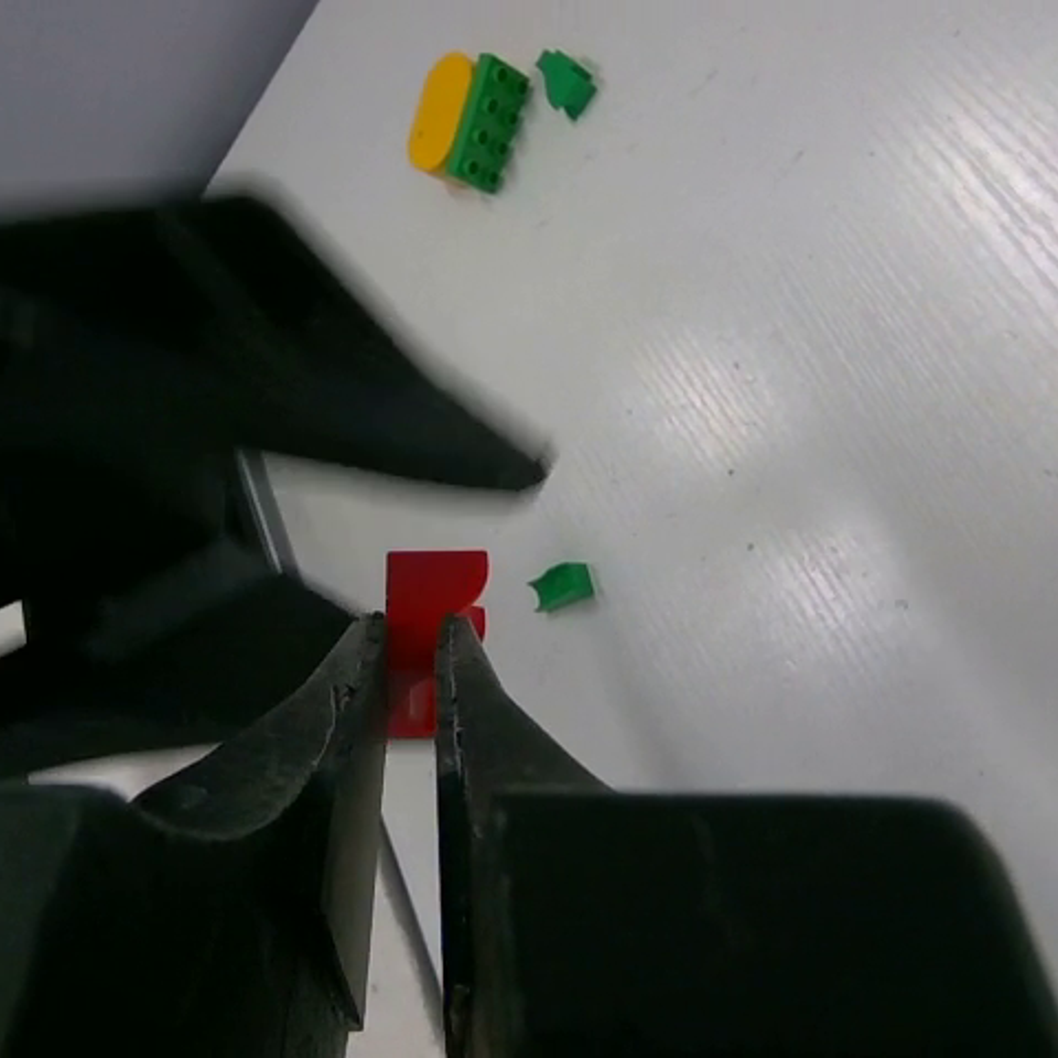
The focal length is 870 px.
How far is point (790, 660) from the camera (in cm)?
35.1
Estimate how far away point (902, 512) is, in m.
0.323
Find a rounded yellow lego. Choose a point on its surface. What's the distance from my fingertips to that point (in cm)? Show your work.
Where the fingertips would meet: at (413, 632), depth: about 14.9 cm
Rounded yellow lego: at (450, 78), depth: about 46.4 cm
Ahead = object depth - fingertip depth = 46.4 - 14.9 = 31.5 cm
Right of the fingertips: about 0.8 cm
Down from the fingertips: about -25.9 cm
Total distance = sqrt(ahead^2 + right^2 + down^2) = sqrt(31.5^2 + 0.8^2 + (-25.9)^2) = 40.8 cm
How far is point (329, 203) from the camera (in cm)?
58.9
